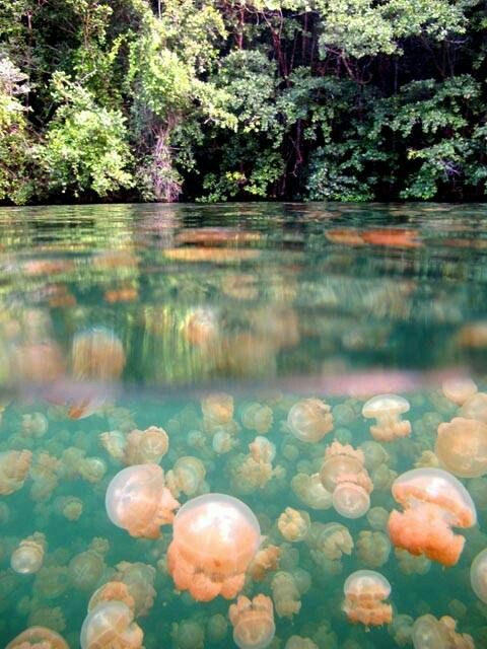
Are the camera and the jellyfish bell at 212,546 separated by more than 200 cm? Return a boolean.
false
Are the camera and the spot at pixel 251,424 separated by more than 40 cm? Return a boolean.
true
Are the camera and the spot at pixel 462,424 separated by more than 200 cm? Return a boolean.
false
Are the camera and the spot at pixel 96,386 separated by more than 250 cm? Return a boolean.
false
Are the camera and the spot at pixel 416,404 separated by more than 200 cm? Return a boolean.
false
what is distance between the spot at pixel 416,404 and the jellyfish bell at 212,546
0.403 m
